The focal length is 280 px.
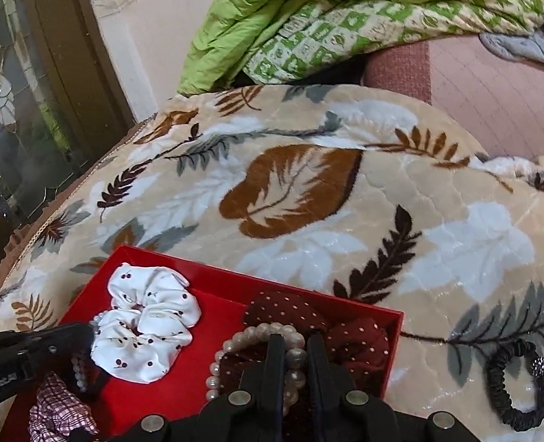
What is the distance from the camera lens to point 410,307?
16.4 centimetres

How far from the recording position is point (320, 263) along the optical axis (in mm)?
212

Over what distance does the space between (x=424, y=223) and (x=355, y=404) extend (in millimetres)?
190

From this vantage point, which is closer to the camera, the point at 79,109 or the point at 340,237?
the point at 340,237

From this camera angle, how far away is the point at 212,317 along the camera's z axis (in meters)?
0.19

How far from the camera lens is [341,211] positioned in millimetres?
246

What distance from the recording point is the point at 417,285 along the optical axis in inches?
6.93

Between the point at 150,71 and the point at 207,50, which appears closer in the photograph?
the point at 207,50

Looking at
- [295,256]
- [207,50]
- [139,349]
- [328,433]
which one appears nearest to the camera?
[328,433]

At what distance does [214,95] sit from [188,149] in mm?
172

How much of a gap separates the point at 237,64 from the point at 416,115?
34.6 cm

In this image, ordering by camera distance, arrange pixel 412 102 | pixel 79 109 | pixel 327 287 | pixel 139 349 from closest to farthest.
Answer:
pixel 139 349, pixel 327 287, pixel 412 102, pixel 79 109

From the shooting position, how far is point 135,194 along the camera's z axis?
0.38m

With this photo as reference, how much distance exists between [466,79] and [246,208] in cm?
31.9

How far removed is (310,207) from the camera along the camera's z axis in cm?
26.1

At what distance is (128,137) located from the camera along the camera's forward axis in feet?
1.89

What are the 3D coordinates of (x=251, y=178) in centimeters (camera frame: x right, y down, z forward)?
(-2.2, -4.7, 30.2)

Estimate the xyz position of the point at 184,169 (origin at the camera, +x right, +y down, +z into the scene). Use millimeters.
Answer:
(-116, -72, 364)

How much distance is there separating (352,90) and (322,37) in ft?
0.39

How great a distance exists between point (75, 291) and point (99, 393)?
14.1cm

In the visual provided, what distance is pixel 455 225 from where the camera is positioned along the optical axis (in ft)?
0.67

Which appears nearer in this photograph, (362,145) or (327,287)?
(327,287)

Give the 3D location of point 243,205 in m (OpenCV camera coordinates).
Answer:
(-0.029, -0.017, 0.289)
